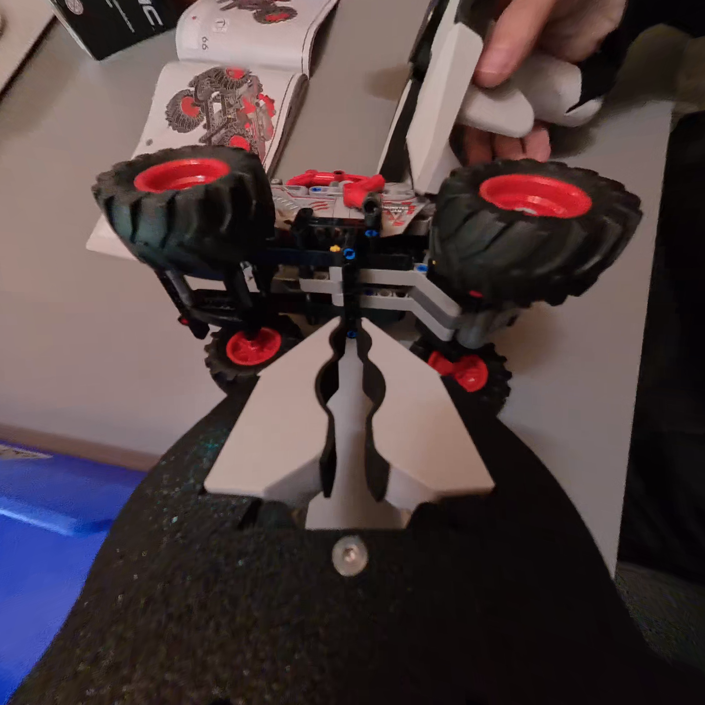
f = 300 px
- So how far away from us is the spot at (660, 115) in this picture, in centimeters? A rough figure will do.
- 22 centimeters
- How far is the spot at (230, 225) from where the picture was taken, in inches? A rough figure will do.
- 4 inches
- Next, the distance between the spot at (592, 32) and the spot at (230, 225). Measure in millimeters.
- 226 millimeters
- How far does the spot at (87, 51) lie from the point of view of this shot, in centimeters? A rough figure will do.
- 28 centimeters
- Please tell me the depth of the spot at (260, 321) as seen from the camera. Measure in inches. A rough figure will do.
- 6 inches
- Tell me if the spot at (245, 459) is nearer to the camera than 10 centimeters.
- yep
